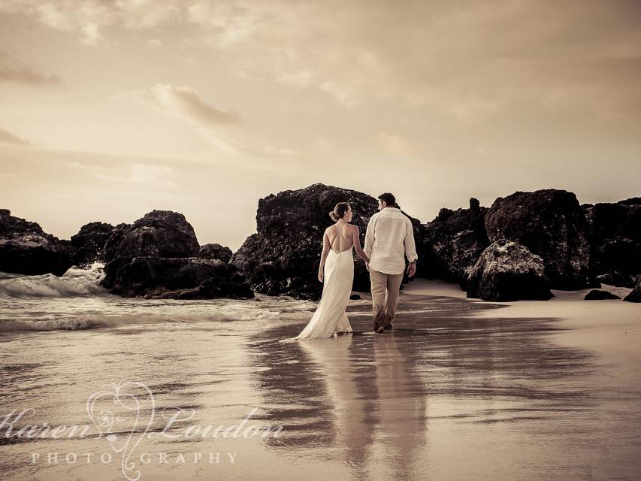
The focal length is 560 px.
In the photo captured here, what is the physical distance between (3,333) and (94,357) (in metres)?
3.80

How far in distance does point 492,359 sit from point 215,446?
3.03 metres

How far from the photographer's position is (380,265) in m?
8.94

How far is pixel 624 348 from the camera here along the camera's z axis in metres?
4.98

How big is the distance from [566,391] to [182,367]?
3.30 metres

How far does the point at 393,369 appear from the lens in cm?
465

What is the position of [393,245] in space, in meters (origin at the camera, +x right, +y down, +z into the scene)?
(1.17, 0.08, 8.98)

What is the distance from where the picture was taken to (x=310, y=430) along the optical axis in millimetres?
2803

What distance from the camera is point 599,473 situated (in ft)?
6.67

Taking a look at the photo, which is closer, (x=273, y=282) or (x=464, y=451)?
(x=464, y=451)

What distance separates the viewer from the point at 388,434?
2.67 metres

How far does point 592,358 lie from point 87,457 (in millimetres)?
3866

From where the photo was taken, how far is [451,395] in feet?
11.4

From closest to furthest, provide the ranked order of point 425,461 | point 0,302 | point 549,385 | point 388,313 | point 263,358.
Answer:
point 425,461, point 549,385, point 263,358, point 388,313, point 0,302

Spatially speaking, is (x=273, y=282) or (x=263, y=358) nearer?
(x=263, y=358)

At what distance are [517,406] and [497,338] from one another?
352 centimetres

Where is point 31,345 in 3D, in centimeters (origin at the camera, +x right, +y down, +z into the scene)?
(-361, 131, 713)

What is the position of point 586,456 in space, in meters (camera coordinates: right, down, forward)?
(1.06, 0.86, 2.20)

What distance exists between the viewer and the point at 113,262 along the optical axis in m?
19.9

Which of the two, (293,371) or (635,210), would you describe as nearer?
(293,371)

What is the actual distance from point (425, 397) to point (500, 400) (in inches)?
18.1

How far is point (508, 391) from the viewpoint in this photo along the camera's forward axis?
3.51 metres

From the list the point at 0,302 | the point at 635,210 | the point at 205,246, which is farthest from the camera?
the point at 205,246
